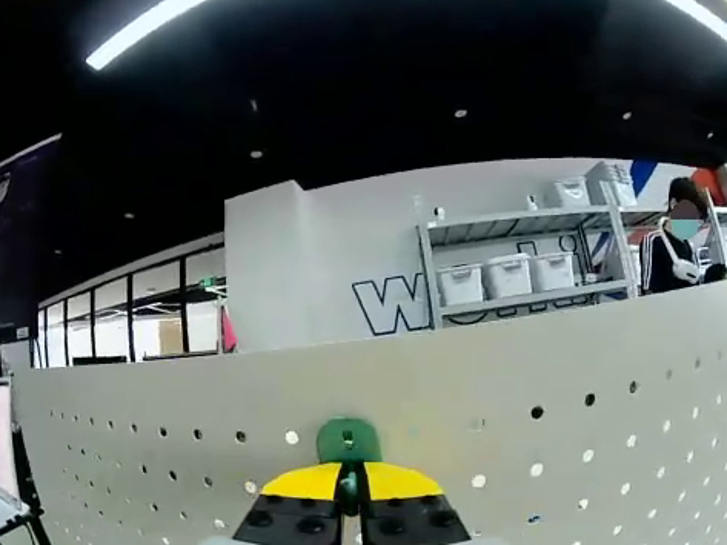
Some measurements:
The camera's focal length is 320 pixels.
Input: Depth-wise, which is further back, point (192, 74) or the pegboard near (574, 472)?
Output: Point (192, 74) lies farther out.
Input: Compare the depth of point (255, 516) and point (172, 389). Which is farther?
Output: My answer is point (172, 389).
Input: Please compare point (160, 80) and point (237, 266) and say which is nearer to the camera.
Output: Point (160, 80) is nearer the lens.
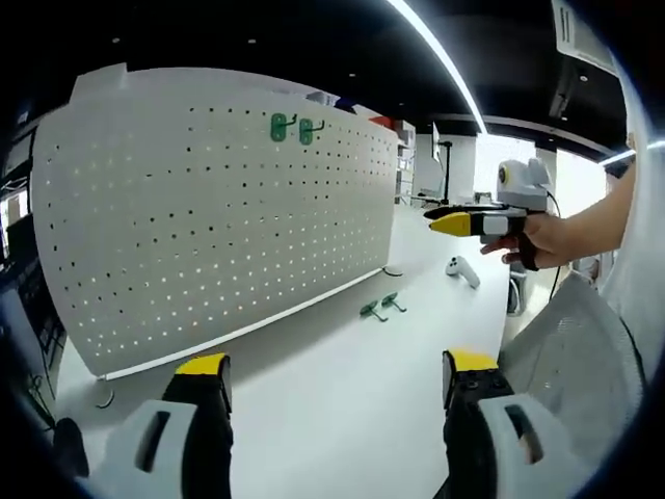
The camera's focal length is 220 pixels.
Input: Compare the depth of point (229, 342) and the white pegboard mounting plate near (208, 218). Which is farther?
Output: My answer is point (229, 342).
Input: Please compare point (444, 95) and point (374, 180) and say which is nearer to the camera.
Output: Point (374, 180) is nearer the lens.
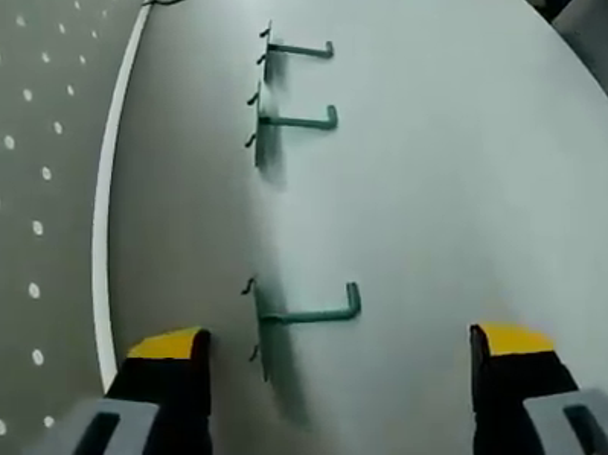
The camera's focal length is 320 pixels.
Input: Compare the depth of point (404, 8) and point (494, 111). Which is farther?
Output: My answer is point (404, 8).
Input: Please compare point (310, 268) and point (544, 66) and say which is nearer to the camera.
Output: Point (310, 268) is nearer the lens.
